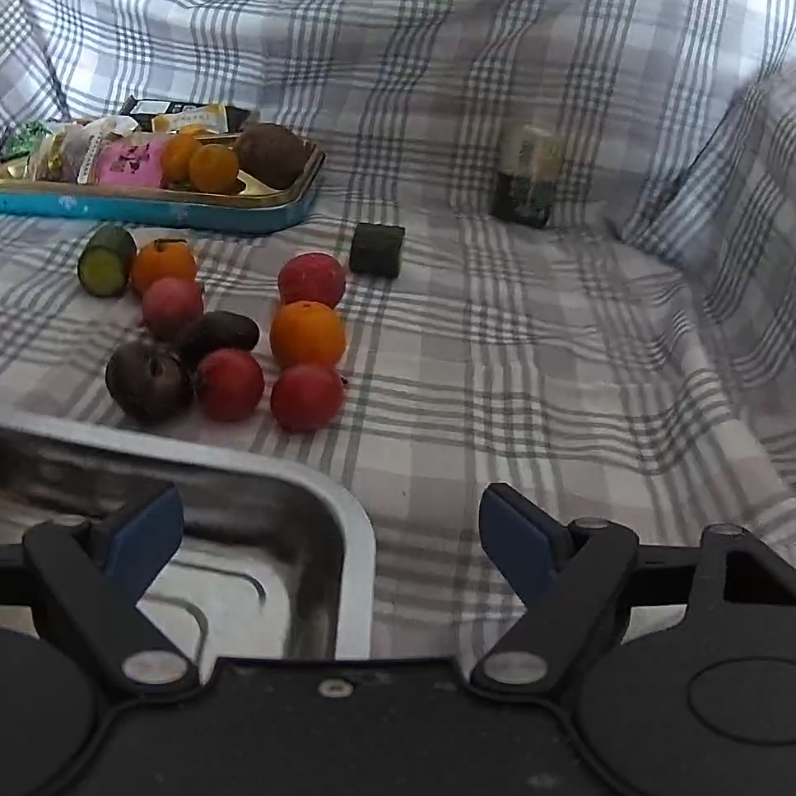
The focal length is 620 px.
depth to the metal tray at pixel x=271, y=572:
245mm
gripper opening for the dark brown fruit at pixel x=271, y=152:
62mm
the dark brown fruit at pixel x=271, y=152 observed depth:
492mm
